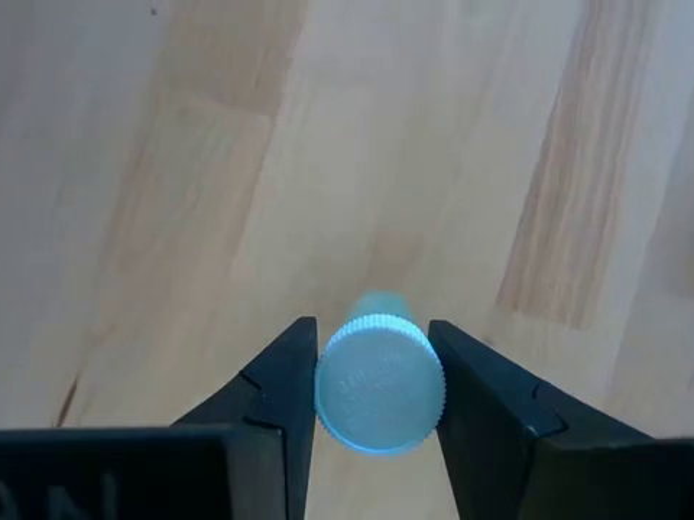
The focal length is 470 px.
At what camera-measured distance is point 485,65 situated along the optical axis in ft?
0.547

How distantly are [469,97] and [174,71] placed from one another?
105 millimetres

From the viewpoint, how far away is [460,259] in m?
0.166

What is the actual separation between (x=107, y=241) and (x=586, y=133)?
0.572 feet

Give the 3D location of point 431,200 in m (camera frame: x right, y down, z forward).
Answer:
(0.030, -0.021, 0.166)

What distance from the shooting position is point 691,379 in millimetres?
168

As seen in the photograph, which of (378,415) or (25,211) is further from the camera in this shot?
(25,211)

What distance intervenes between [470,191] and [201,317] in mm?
105

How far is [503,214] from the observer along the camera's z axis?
0.546 feet

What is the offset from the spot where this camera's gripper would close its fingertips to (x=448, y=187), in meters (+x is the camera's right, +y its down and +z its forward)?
(0.028, -0.046, 0.056)

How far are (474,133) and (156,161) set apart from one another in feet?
0.371

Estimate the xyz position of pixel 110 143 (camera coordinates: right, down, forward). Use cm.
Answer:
(-8.4, -4.2, 16.4)

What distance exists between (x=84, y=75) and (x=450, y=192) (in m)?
0.137

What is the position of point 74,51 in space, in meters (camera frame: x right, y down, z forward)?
(-0.098, -0.075, 0.164)

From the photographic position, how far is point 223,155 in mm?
165

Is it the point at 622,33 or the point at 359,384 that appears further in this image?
the point at 622,33

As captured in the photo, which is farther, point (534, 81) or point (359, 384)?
point (534, 81)

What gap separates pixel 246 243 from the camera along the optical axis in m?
0.165

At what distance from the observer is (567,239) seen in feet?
0.547

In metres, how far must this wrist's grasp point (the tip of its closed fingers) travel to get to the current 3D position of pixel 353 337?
0.025

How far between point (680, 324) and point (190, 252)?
17.6 centimetres

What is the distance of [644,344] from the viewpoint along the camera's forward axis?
167 millimetres

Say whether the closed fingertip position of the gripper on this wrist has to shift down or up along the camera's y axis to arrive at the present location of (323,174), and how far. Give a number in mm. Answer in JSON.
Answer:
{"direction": "up", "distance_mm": 50}

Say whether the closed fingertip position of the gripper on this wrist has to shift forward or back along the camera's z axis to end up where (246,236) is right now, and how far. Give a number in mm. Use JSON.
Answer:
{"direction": "forward", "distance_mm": 55}

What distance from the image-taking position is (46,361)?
16.3 centimetres
